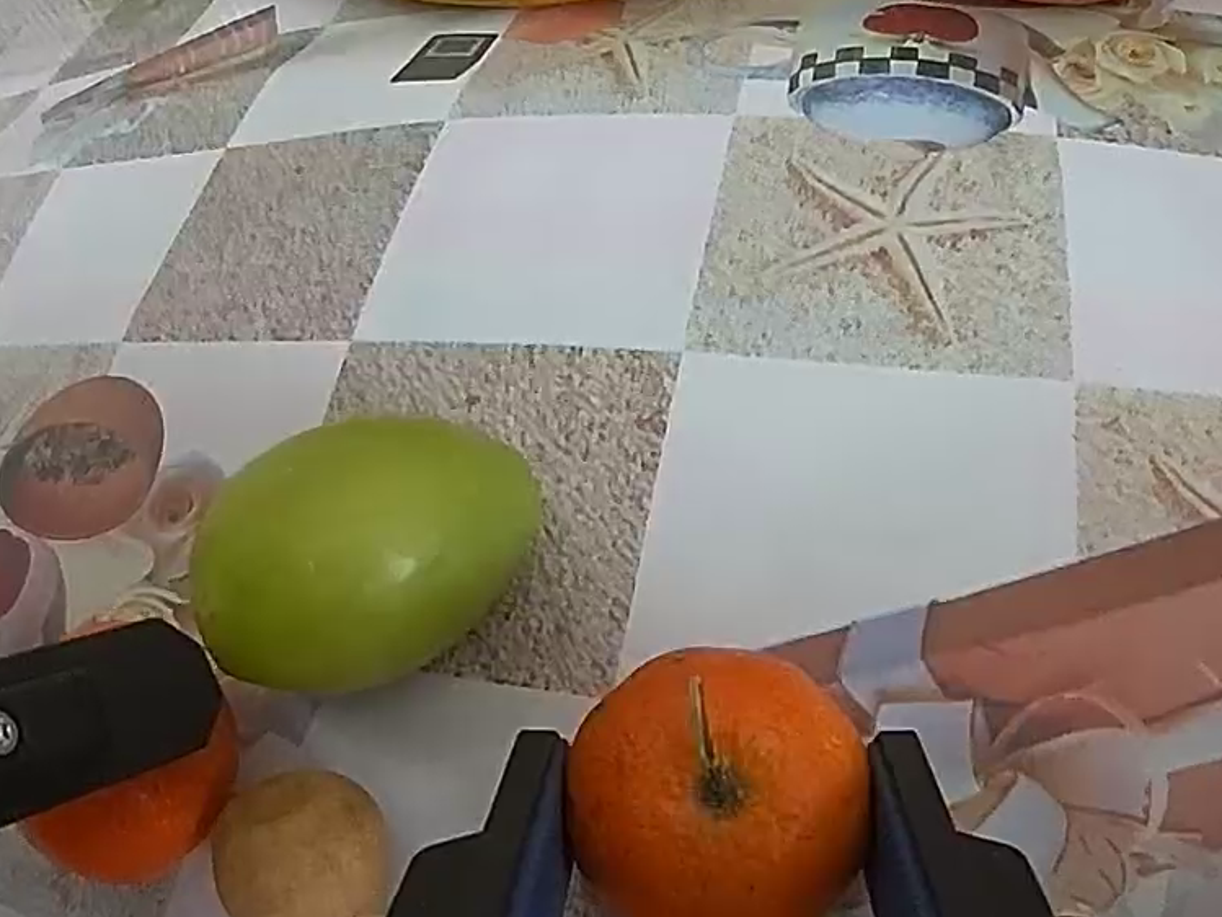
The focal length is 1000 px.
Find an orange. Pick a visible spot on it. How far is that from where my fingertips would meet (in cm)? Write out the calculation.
Where the fingertips would meet: at (714, 779), depth ≈ 12.9 cm
Orange: at (715, 777), depth ≈ 10.4 cm
Forward = object depth - fingertip depth = 10.4 - 12.9 = -2.5 cm
Right of the fingertips ≈ 0.0 cm
Down from the fingertips ≈ -0.7 cm
Straight-line distance = sqrt(forward^2 + right^2 + down^2) = sqrt((-2.5)^2 + 0.0^2 + (-0.7)^2) = 2.6 cm
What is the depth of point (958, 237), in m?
0.175
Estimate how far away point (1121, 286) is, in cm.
16.5
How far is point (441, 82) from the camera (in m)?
0.223
